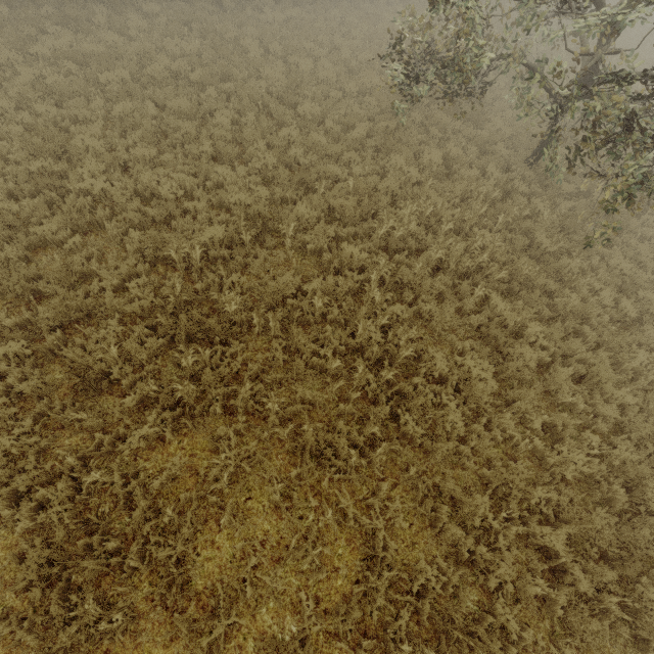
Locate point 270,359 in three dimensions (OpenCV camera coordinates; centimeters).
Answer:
(-99, 56, 573)

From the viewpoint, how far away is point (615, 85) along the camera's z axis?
5918mm

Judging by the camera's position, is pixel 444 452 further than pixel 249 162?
No

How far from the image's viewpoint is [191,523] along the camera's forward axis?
15.0ft

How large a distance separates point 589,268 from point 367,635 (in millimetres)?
9426

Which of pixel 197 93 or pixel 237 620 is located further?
pixel 197 93

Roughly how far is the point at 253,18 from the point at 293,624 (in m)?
21.1

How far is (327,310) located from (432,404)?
9.08 feet

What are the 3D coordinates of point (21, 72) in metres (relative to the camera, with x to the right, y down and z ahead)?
(-8.56, -7.15, 9.17)

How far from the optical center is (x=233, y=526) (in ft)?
15.2

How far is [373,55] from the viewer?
46.6 feet

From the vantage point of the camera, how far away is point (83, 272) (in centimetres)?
632

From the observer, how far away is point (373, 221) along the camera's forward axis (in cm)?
814

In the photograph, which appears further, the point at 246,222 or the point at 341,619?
the point at 246,222

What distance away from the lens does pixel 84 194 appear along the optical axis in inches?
276

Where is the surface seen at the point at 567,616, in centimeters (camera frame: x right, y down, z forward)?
(330, 398, 449)

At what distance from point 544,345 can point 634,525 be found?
333 cm

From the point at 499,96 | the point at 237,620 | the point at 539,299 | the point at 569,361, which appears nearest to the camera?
the point at 237,620

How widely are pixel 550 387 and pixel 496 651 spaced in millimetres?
4362

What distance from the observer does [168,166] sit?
8.59 m

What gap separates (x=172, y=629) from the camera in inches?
156

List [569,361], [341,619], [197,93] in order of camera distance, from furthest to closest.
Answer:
[197,93], [569,361], [341,619]

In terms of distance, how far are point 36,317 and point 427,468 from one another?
7.07 m
